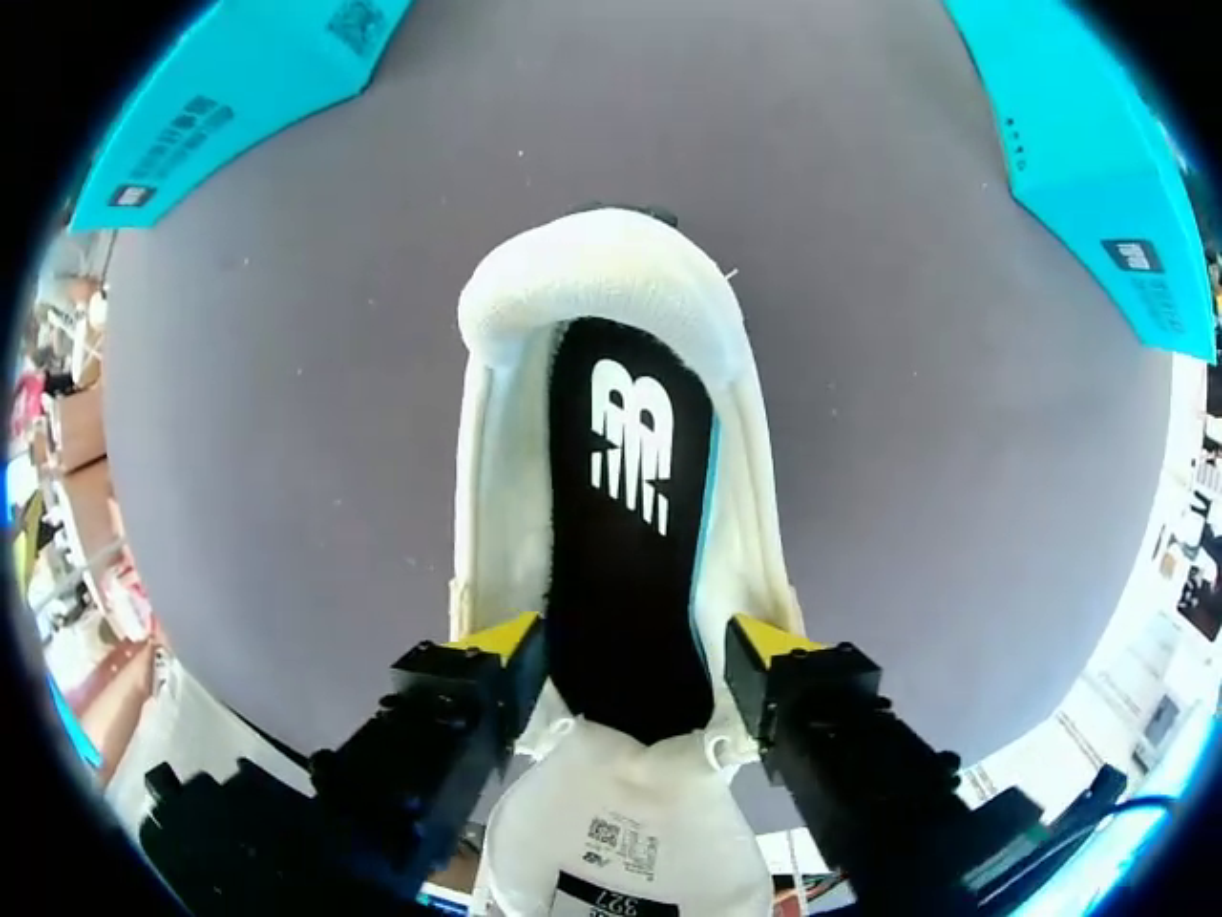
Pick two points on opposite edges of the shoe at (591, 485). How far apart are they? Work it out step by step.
Physical size ≈ 7.8 cm
Edges: (458, 482), (775, 490)
Apparent size = sqrt((775 - 458)^2 + (490 - 482)^2) = 317 px
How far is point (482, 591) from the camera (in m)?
0.101
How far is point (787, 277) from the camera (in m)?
0.154
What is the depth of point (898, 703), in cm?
24.0
